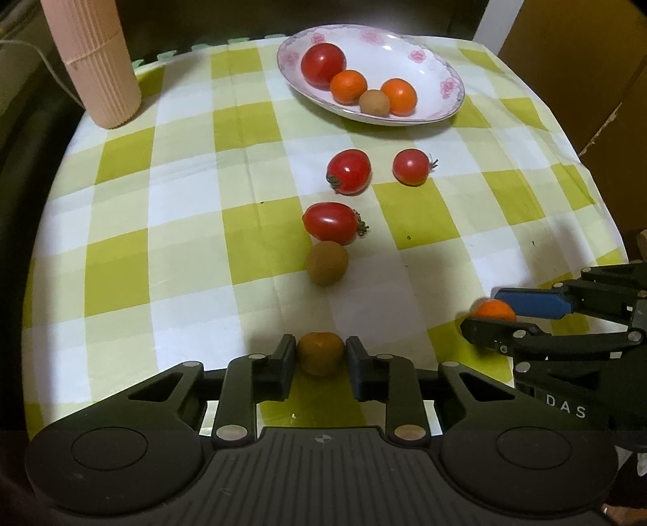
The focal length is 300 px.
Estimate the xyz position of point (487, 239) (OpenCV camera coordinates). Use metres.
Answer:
(0.132, -0.028, 0.215)

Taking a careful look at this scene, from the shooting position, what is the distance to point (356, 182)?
0.200 metres

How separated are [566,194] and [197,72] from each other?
0.422 metres

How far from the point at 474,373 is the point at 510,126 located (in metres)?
0.315

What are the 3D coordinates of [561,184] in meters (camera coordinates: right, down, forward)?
(0.263, -0.099, 0.244)

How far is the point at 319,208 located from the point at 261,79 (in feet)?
0.597

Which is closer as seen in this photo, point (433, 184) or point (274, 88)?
point (433, 184)

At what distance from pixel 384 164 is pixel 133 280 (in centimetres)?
20.6

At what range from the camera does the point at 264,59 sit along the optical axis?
0.268m

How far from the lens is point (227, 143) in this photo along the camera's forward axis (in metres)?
0.221

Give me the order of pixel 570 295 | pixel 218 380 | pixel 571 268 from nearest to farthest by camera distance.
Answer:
pixel 218 380, pixel 570 295, pixel 571 268

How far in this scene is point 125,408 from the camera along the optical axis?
61 mm

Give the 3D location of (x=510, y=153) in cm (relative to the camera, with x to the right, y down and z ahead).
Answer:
(19.6, -12.6, 25.3)

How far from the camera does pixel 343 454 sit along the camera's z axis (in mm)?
55

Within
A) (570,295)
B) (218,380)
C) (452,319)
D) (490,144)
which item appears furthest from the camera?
(490,144)

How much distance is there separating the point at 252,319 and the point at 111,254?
115mm

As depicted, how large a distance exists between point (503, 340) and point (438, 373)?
7.2cm

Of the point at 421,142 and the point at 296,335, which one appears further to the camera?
the point at 421,142

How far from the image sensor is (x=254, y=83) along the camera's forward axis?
25.2 centimetres

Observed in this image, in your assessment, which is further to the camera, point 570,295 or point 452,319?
point 452,319

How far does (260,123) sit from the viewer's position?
0.233 meters

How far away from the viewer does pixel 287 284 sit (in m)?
0.185

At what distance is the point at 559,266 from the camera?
8.35 inches
